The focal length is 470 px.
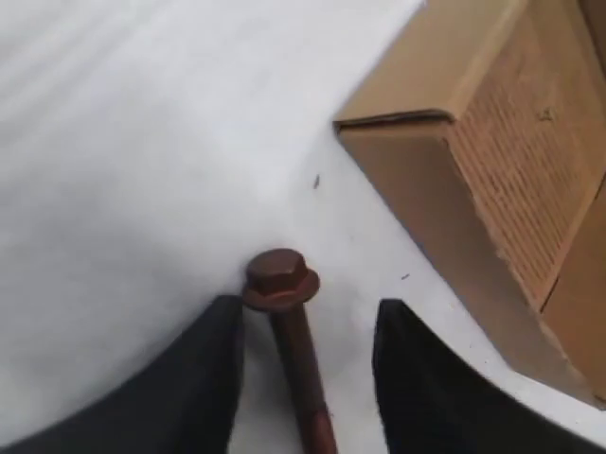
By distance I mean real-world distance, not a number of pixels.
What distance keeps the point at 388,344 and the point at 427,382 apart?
0.94 inches

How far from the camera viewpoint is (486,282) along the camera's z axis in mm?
155

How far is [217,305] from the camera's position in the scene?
109mm

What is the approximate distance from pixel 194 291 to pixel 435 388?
0.07m

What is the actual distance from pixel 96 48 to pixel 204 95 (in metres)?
0.03

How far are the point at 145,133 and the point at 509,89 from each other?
0.493 feet

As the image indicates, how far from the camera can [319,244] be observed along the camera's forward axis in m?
0.14

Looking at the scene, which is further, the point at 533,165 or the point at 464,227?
the point at 533,165

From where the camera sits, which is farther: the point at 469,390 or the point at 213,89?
the point at 213,89

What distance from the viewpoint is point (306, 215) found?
0.452ft

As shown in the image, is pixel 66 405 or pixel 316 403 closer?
pixel 66 405

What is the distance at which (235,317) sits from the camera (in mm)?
105

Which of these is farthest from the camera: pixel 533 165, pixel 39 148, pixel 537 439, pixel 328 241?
pixel 533 165

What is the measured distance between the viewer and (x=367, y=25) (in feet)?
0.48

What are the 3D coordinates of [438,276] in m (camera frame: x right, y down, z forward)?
(0.051, 0.026, 0.176)

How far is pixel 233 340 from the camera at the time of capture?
104mm

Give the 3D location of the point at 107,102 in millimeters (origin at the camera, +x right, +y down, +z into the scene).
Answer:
(-43, -23, 104)

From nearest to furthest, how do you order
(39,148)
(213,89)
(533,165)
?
(39,148), (213,89), (533,165)

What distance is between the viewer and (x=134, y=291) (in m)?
0.11

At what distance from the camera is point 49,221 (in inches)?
3.88

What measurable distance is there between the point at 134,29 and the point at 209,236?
2.03 inches

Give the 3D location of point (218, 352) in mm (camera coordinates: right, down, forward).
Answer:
(-17, 28, 91)

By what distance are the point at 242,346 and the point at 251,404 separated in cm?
2.3
